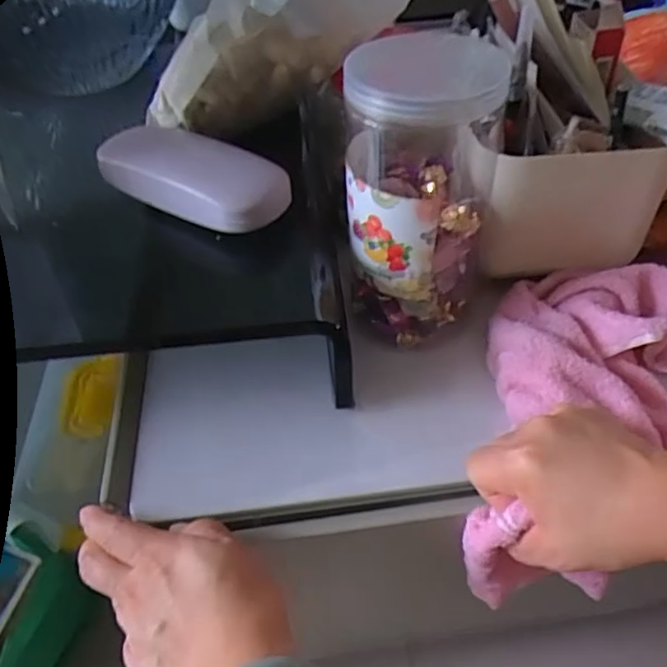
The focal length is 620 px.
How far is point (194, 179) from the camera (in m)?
0.427
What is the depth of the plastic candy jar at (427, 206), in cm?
42.4
